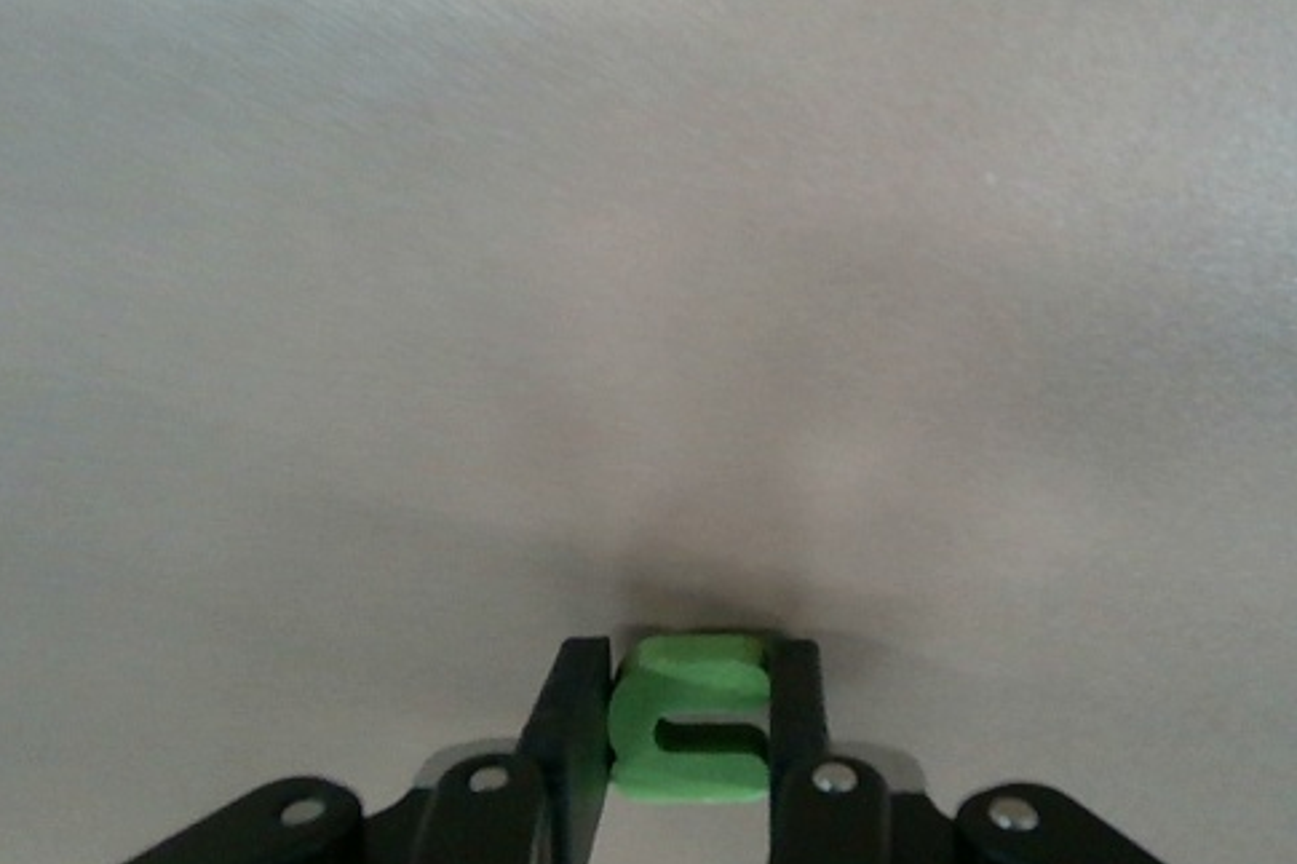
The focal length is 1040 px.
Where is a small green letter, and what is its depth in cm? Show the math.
Location: (685, 758)
Edge pixels: (689, 632), (689, 801)
Span in pixels = 801 - 632 = 169 px
Physical span ~ 2.5 cm
Distance from the camera = focal length * physical span / span in pixels = 1040 * 2.5 / 169 = 15.4 cm
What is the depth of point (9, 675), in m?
0.18
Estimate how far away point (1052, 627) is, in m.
0.16
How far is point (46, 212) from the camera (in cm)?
16.0
